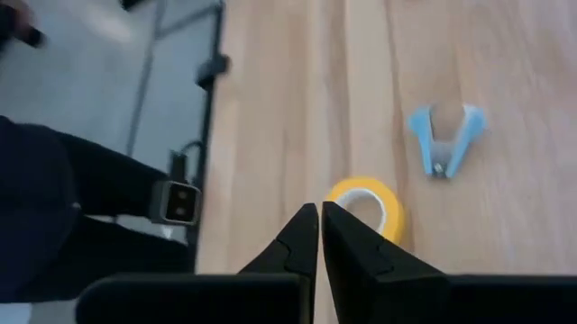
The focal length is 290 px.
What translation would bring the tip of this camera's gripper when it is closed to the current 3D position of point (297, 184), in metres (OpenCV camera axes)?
(-0.002, 0.003, 0.175)

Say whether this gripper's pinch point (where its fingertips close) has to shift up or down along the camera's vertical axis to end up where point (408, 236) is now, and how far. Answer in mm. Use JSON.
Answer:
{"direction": "down", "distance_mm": 37}

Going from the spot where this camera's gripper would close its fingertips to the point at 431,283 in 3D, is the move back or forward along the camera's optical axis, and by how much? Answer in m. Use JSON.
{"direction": "back", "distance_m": 0.071}

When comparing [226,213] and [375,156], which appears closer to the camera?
[375,156]

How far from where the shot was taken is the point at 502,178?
200 millimetres

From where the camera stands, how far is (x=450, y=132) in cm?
22.5

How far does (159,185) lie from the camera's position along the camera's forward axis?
31.3 cm

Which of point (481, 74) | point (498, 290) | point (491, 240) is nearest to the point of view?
point (498, 290)

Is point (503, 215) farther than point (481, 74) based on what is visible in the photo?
No

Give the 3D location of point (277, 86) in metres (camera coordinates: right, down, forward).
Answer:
(-0.014, -0.087, 0.332)

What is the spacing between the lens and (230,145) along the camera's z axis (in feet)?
1.137

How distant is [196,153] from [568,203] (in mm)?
348

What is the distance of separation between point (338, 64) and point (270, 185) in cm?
14.3

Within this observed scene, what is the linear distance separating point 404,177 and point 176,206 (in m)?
0.231

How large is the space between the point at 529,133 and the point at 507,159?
0.023 metres

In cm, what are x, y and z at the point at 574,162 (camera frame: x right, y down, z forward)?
(18.2, 0.0, 18.3)

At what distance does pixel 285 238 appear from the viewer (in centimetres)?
7.4

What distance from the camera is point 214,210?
33.2 centimetres

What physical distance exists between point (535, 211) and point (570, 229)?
1.9 cm

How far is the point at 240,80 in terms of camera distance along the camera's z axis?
36.9cm

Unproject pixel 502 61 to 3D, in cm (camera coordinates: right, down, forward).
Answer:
(16.3, -7.8, 21.9)

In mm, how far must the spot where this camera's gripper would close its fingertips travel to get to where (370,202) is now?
146

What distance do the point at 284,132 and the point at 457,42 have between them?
0.575 ft

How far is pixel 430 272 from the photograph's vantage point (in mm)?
57

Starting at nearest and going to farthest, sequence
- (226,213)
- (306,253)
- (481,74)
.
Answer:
(306,253), (481,74), (226,213)

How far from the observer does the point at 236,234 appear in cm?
30.6

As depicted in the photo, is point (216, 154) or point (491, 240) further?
point (216, 154)
